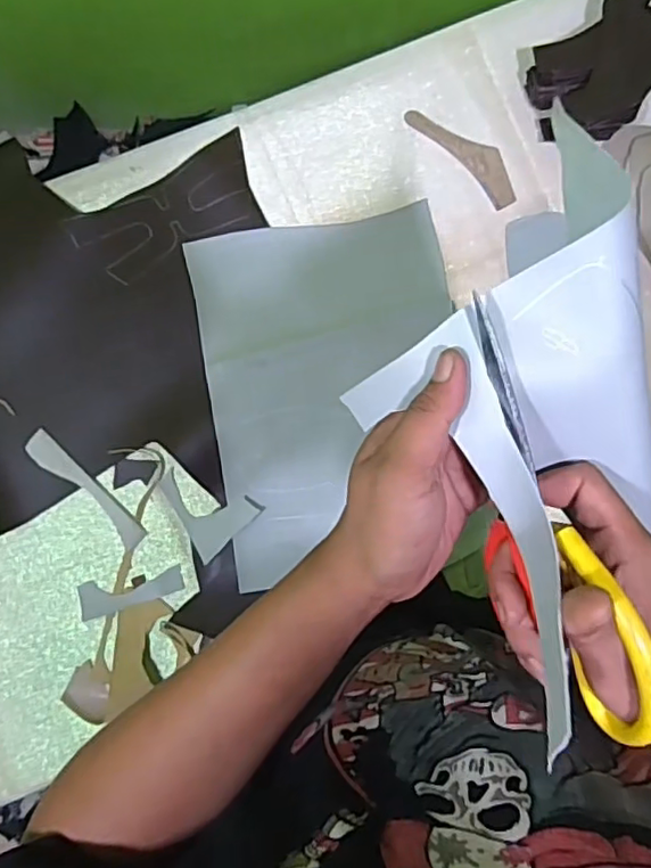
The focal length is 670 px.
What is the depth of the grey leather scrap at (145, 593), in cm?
71.5
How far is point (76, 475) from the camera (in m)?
0.72
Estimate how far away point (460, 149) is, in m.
0.76
